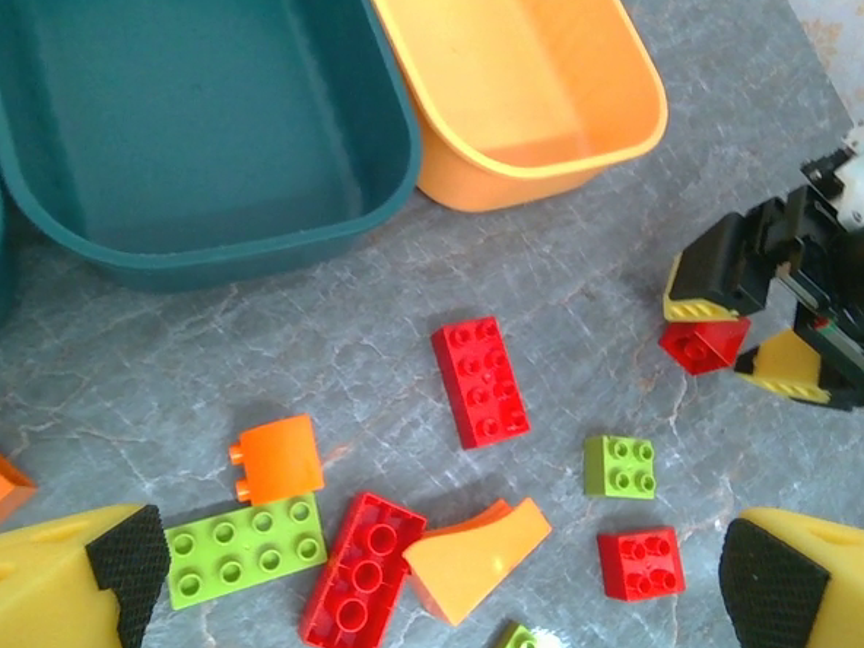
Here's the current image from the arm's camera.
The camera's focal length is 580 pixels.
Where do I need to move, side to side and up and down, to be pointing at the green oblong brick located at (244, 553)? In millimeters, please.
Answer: 84 millimetres left / 122 millimetres down
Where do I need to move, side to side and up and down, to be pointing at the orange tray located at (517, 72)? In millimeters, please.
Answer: 48 millimetres right / 55 millimetres up
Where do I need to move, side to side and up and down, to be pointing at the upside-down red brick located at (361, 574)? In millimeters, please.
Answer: 35 millimetres left / 134 millimetres down
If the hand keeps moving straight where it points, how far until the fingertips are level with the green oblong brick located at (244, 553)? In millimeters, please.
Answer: approximately 104 millimetres
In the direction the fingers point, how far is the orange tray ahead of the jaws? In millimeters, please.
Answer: approximately 350 millimetres
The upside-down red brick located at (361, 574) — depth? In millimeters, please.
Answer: approximately 247 millimetres
